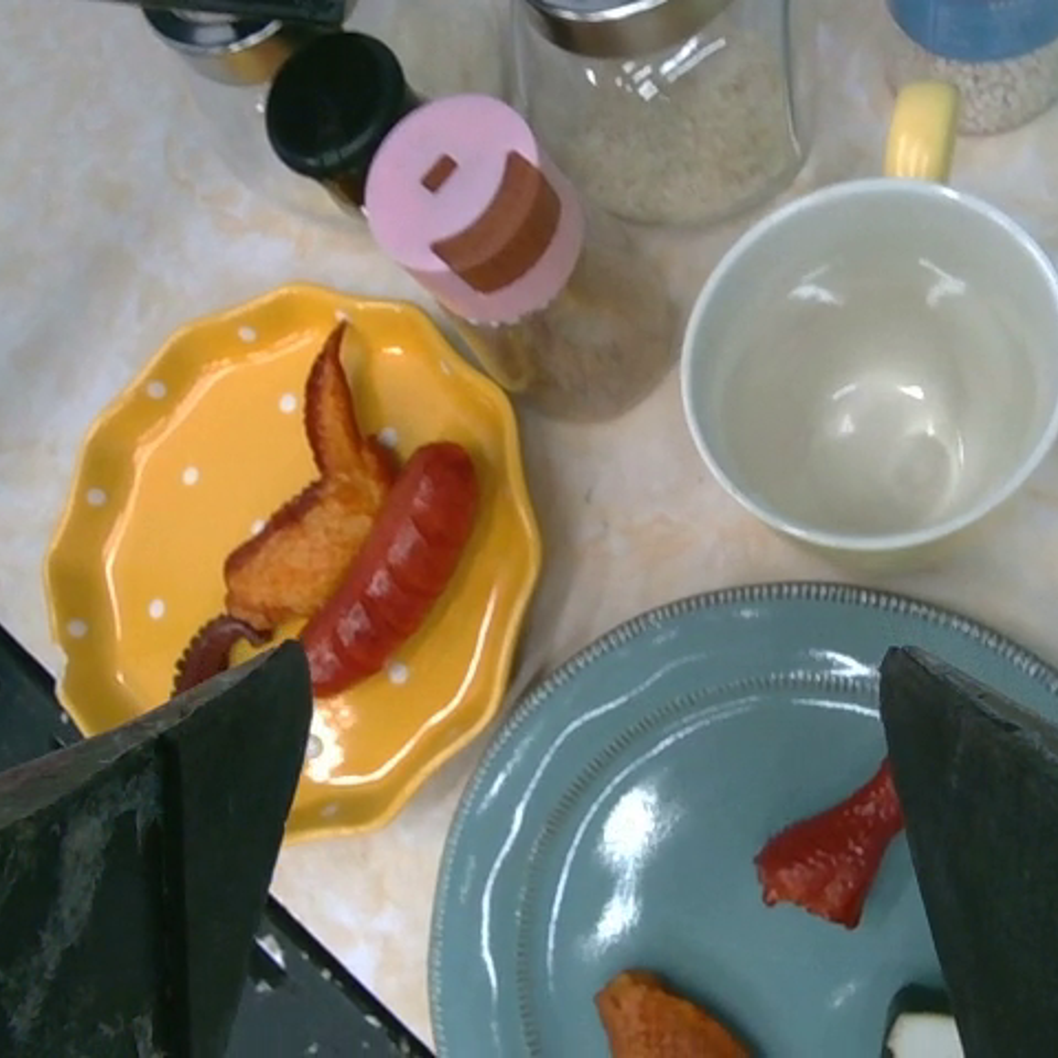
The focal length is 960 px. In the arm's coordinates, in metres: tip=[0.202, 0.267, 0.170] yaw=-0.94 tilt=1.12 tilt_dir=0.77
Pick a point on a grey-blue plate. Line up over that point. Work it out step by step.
Grey-blue plate: pixel (697, 732)
Spot straight below the gripper: (739, 708)
Error right in the image ~ -0.013 m
Error up in the image ~ -0.006 m
Image right, in the arm's axes = (cos(yaw), sin(yaw)) = (cos(-0.94), sin(-0.94)) = (0.590, -0.808)
Image up, in the arm's axes = (-sin(yaw), cos(yaw)) = (0.808, 0.590)
Move = error right * image right + error up * image up = -0.013 * (0.590, -0.808) + (-0.006) * (0.808, 0.590) = (-0.013, 0.007) m
Goal = tip + move = (0.202, 0.267) + (-0.013, 0.007) = (0.189, 0.274) m
Length of the move = sqrt((-0.013)**2 + 0.007**2) = 0.015 m
Lined up already (within 0.02 m)? 0.015 < 0.02, so yes
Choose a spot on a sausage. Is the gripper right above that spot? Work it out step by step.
Sausage: pixel (373, 611)
Spot straight below the gripper: (739, 708)
Error right in the image ~ -0.111 m
Error up in the image ~ 0.031 m
Image right, in the arm's axes = (cos(yaw), sin(yaw)) = (cos(-0.94), sin(-0.94)) = (0.590, -0.808)
Image up, in the arm's axes = (-sin(yaw), cos(yaw)) = (0.808, 0.590)
Move = error right * image right + error up * image up = -0.111 * (0.590, -0.808) + 0.031 * (0.808, 0.590) = (-0.040, 0.108) m
Goal = tip + move = (0.202, 0.267) + (-0.040, 0.108) = (0.162, 0.375) m
Length of the move = sqrt((-0.040)**2 + 0.108**2) = 0.115 m
Lined up (within 0.02 m)? 0.115 >= 0.02, so no
